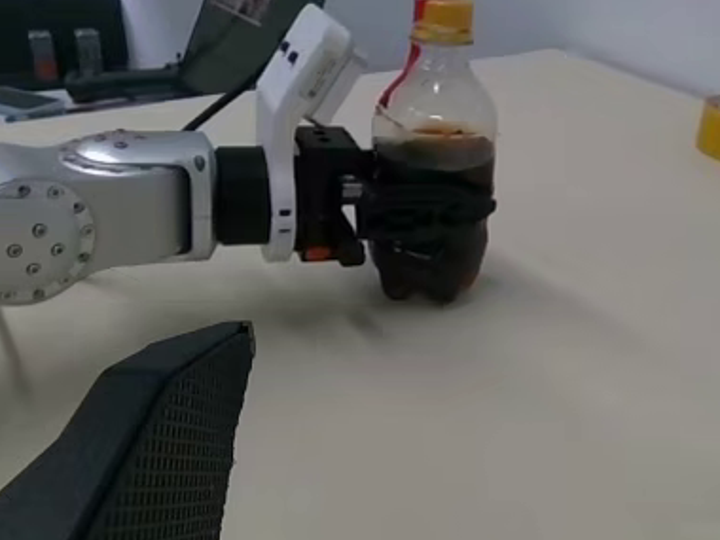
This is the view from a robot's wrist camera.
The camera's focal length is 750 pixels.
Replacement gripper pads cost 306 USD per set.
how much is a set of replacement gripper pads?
A set of replacement gripper pads costs 306 USD.
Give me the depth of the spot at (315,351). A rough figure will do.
38 centimeters
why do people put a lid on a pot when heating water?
A lid traps heat and steam, so the water boils faster.
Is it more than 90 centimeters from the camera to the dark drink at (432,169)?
no
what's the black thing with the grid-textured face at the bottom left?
Part of a gripper finger
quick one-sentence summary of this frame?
A silver and white robot arm with a black gripper is holding a clear plastic bottle of dark liquid on a pale tabletop.
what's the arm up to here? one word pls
Grasping
